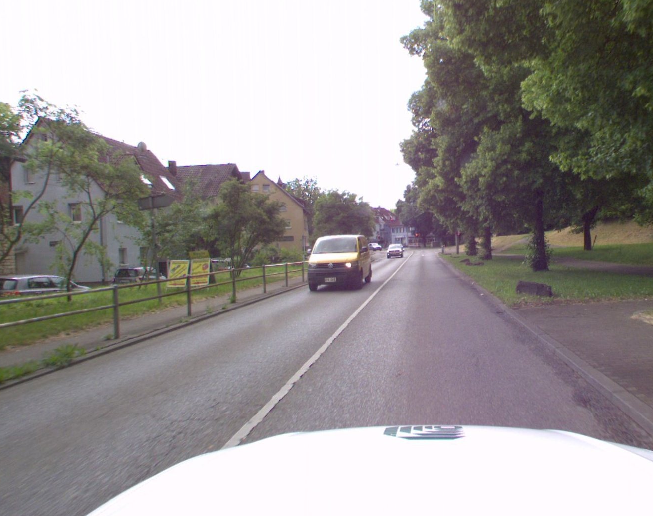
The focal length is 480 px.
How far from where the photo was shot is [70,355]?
7.54 m

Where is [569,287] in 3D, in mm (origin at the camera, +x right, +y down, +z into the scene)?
(6600, 806, 12163)

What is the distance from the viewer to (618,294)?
10.2 meters

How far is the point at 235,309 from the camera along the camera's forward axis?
1305 centimetres

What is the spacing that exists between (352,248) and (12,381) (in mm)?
12836

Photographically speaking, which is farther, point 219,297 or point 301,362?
point 219,297

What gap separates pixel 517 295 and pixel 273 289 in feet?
30.6

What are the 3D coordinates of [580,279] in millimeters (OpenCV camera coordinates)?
(7853, 693, 13799)

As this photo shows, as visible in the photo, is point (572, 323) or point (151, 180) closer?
point (572, 323)

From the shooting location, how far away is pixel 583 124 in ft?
22.7

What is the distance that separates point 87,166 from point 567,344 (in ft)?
39.0

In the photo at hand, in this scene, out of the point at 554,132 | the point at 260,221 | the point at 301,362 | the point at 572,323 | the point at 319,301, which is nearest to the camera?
the point at 301,362

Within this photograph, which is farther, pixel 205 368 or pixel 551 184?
pixel 551 184

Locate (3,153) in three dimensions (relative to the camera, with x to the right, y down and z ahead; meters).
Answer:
(-6.42, -2.14, 11.23)

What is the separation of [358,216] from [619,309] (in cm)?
4264

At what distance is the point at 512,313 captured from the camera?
31.3ft

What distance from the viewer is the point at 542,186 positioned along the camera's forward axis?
15.1 metres

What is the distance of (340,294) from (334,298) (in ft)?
3.24

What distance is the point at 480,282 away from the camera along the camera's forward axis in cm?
1593

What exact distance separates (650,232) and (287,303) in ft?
162

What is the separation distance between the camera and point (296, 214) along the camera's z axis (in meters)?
71.6

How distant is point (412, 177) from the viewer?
1195 inches

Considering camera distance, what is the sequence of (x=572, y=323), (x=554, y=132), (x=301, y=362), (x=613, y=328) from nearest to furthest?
(x=301, y=362), (x=613, y=328), (x=572, y=323), (x=554, y=132)
